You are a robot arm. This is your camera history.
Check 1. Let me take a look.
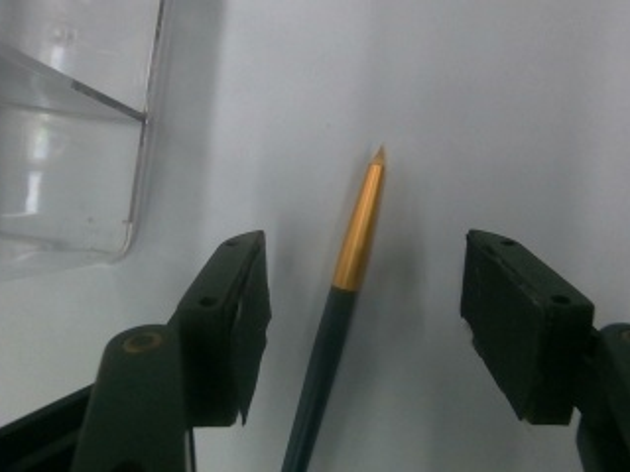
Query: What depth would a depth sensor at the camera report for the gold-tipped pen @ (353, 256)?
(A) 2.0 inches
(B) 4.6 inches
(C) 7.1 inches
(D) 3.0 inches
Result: (B)
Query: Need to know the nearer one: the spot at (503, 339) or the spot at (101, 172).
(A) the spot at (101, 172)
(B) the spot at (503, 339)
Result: (B)
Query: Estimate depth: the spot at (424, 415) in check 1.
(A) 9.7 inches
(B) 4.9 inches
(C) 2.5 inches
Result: (B)
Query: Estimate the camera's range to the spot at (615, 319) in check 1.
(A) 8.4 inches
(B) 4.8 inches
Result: (B)
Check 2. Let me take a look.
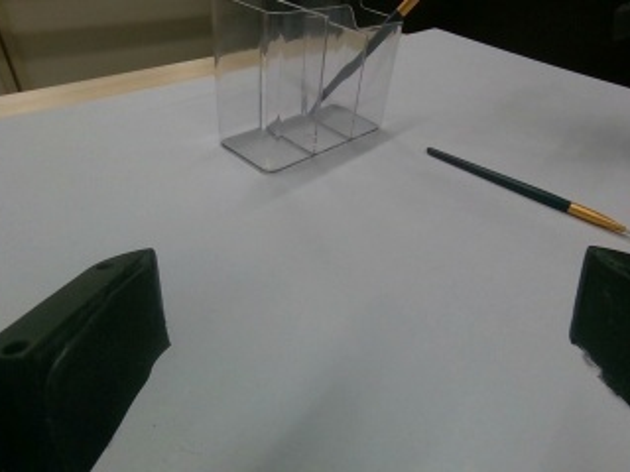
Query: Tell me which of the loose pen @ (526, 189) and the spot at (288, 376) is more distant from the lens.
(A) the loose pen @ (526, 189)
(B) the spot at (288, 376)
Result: (A)
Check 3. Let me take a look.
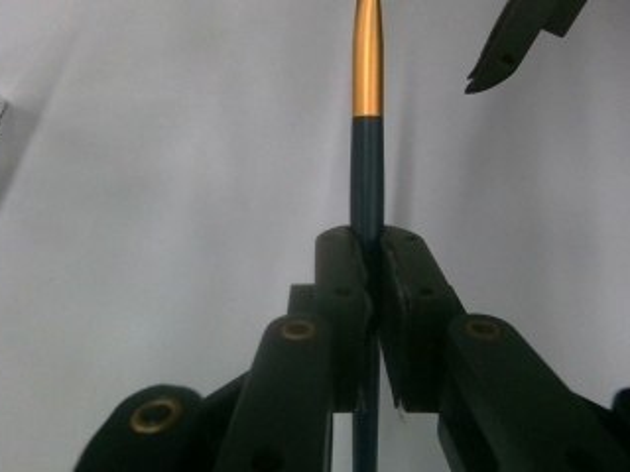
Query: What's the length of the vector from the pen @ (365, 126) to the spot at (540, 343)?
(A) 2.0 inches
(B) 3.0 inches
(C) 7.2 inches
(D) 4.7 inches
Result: (D)
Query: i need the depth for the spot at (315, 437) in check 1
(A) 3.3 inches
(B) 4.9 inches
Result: (B)
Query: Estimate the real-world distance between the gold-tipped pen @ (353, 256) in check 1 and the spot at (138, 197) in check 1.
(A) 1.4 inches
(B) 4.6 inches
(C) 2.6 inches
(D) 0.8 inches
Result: (C)
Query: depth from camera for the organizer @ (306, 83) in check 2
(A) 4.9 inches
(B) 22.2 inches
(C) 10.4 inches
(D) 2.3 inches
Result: (C)
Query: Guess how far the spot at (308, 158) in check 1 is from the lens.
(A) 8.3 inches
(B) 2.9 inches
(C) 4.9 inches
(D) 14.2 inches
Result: (C)
